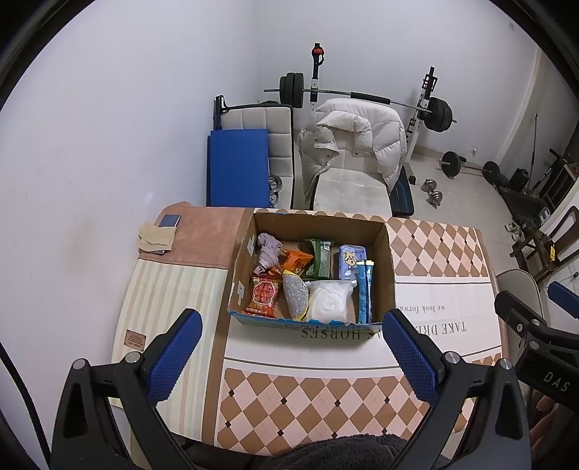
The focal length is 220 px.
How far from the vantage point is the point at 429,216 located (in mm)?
1573

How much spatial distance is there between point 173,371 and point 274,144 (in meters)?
1.13

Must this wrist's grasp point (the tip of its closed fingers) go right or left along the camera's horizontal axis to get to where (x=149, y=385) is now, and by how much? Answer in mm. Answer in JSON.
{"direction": "left", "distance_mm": 54}

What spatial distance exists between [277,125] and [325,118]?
9.79 inches

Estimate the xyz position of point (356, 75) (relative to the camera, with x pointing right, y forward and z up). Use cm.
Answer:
(58.2, 148.8, 152.3)

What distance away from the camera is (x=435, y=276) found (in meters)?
0.54

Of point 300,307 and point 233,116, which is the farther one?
point 233,116

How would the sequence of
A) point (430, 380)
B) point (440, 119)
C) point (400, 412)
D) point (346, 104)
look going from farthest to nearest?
point (440, 119) → point (346, 104) → point (400, 412) → point (430, 380)

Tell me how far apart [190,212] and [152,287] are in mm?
280

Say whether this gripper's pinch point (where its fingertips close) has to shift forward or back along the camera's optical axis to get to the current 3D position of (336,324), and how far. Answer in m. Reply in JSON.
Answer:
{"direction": "forward", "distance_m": 0.252}

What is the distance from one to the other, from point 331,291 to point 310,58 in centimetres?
195.9

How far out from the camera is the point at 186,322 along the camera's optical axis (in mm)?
100

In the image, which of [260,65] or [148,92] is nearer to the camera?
[148,92]

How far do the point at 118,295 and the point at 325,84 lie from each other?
2.13 meters

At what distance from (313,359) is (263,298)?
0.18m

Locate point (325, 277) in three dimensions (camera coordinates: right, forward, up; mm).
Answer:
(81, 524, -78)

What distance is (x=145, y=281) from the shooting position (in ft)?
1.79

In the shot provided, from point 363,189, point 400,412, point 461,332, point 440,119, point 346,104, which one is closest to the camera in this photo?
point 400,412

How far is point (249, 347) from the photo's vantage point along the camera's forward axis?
46.2cm

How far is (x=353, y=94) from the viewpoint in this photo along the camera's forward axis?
1427 mm

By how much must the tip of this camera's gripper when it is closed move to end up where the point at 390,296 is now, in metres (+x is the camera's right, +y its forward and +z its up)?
(0.208, 0.296, -0.073)

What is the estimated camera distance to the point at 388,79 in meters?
1.46

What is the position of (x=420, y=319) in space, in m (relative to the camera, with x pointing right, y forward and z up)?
(0.332, 0.482, -0.192)

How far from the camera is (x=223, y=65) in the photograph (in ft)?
2.84

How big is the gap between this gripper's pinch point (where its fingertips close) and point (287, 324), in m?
0.32

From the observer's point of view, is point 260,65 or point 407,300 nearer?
point 407,300

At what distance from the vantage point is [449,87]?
4.335 ft
